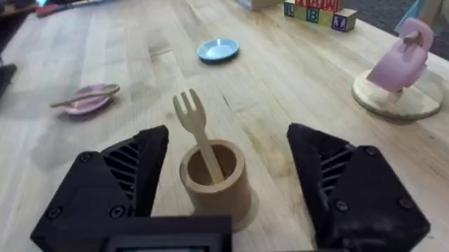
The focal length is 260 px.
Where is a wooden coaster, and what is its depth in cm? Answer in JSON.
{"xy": [394, 102], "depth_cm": 30.6}
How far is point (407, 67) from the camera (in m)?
0.251
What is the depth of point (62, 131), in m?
0.379
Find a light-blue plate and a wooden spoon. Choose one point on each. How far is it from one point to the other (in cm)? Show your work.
Light-blue plate: pixel (218, 49), depth ≈ 48.6 cm
Wooden spoon: pixel (86, 96), depth ≈ 41.2 cm
Difference in the image plane ≈ 23.1 cm
Depth difference = 48.6 − 41.2 = 7.4 cm
Total distance = √(difference in the image plane² + depth difference²) = √(23.1² + 7.4²) = 24.3 cm
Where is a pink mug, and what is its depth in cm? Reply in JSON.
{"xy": [400, 61], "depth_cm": 25.3}
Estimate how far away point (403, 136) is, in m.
0.279
